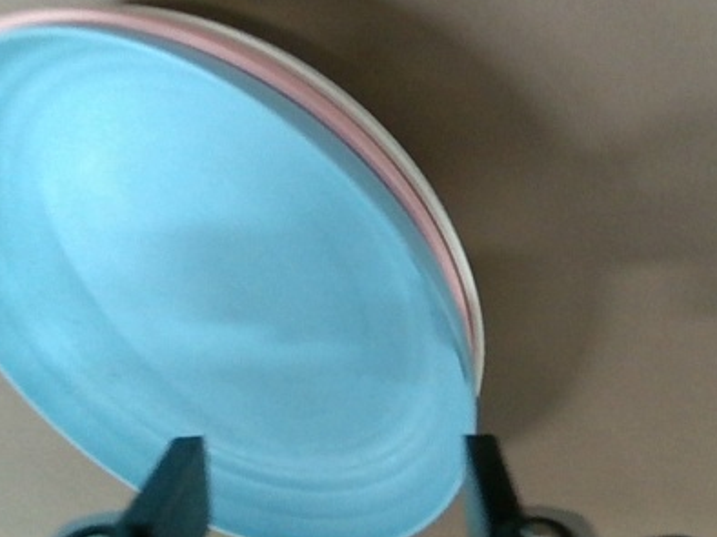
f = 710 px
depth from camera for the surface at column 126, row 474
(Unit: cm) No need to be exact.
27
Where along the depth axis is the surface at column 328, row 516, counting from the camera? (Unit: cm) No need to be exact.
26
What depth would a depth sensor at the camera report for the surface at column 272, row 221? (Unit: cm) No need to be exact.
21
Camera-to-surface at column 282, row 397 range? (Unit: cm) No need to be exact.
25
How far into the scene is the surface at column 530, row 222, counting from the camera? (Unit: cm) No need to be exact.
22
What is the distance between the surface at column 328, row 516 and the surface at column 80, row 188, measured point to point? (Unit: cm) No need to be exact.
14
does the surface at column 348, row 193 sit closer to the lens than the surface at column 80, row 188 does
yes
